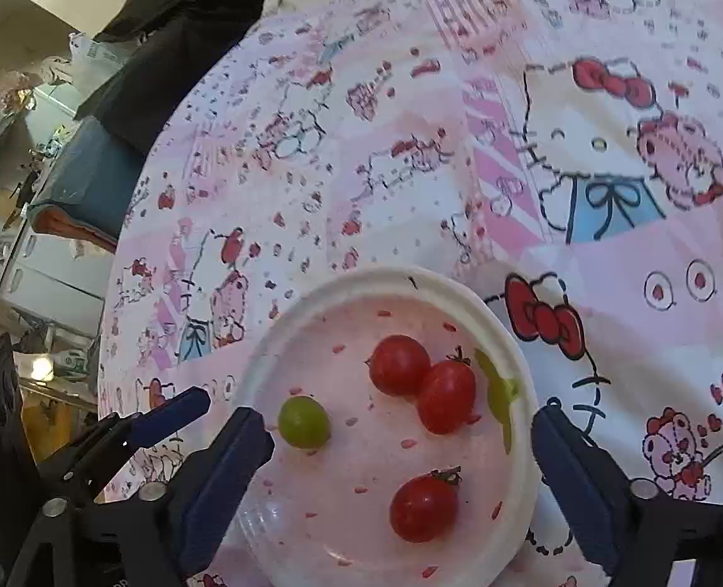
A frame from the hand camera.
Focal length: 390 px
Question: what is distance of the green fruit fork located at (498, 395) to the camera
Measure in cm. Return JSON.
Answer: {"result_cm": 16.3}

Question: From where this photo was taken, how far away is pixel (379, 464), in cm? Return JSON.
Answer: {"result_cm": 19.9}

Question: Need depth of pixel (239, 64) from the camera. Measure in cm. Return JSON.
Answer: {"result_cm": 49.9}

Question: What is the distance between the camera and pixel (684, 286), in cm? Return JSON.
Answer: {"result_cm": 12.1}

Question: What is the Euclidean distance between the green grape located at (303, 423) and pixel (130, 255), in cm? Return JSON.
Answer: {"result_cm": 33.8}

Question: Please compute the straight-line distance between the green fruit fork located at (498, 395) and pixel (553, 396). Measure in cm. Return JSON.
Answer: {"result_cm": 2.6}

